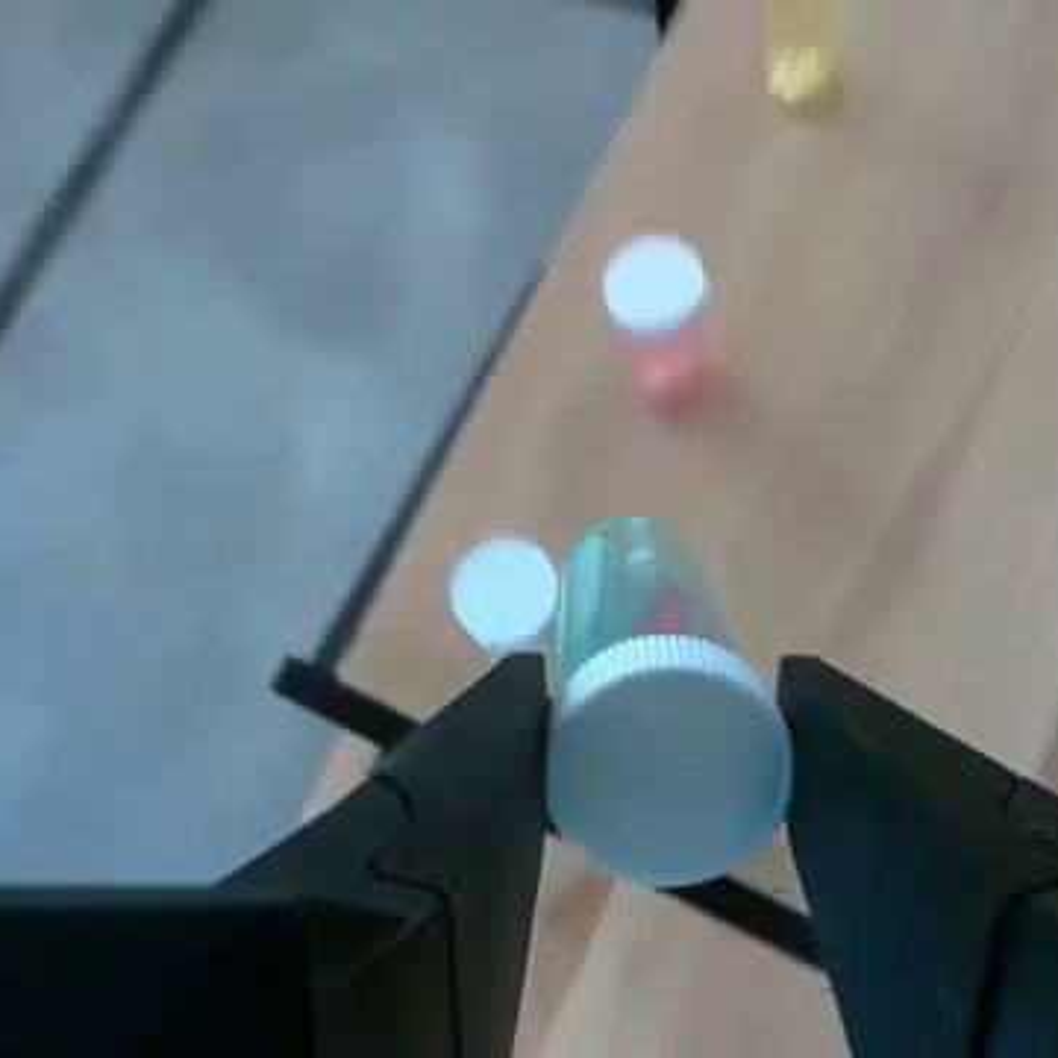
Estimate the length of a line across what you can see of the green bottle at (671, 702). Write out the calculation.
True size ≈ 2.1 cm
Edges: (553, 702), (774, 702)
Size in pixels = 774 - 553 = 221 px
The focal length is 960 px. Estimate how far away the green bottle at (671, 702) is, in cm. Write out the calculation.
Distance from the camera = focal length · true size / size in pixels = 960 · 2.1 / 221 = 9.1 cm
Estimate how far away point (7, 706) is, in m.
1.441
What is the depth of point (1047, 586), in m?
0.266
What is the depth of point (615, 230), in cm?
32.0
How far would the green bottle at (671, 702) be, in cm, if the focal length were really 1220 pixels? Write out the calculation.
Distance from the camera = focal length · true size / size in pixels = 1220 · 2.1 / 221 = 11.6 cm
